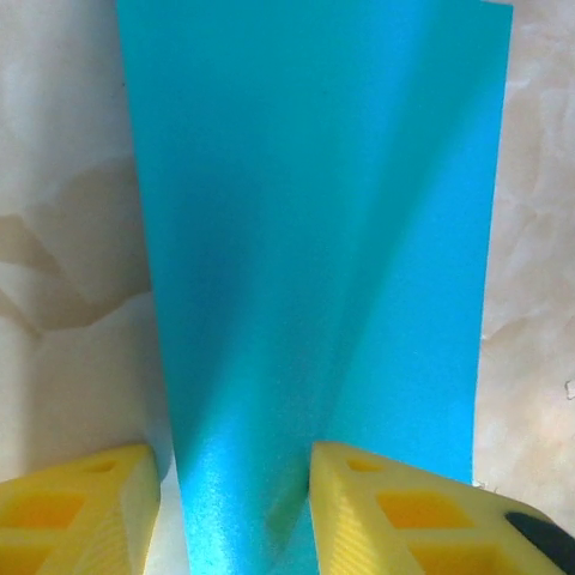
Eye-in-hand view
Query: Can you see if the teal-blue paper sheet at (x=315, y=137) is left of the fingertips?
Result: no
Query: Along the gripper's forward direction, how far do the fingertips have left to the teal-blue paper sheet?
Result: around 1.0 inches
Query: In its own camera frame, must the tool tip rise or drop to point straight at the teal-blue paper sheet?
Result: up
